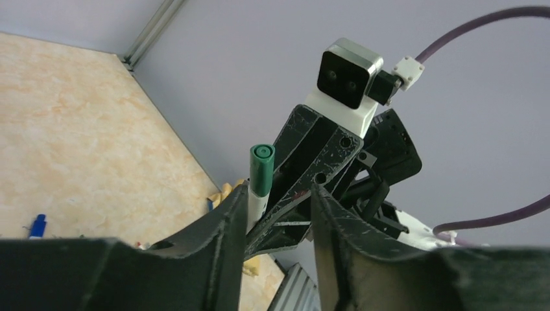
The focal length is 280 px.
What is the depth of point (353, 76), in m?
0.208
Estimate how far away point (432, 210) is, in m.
0.615
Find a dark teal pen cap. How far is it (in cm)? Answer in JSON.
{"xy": [262, 151], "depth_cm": 13.6}
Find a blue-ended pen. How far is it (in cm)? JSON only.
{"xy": [39, 225], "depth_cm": 34.5}
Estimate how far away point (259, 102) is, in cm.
70.5
